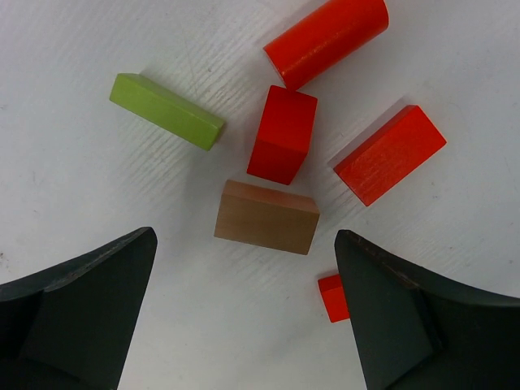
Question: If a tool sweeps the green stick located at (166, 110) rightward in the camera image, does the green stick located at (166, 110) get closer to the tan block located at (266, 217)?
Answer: yes

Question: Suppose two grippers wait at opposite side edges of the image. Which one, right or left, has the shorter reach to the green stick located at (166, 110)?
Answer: left

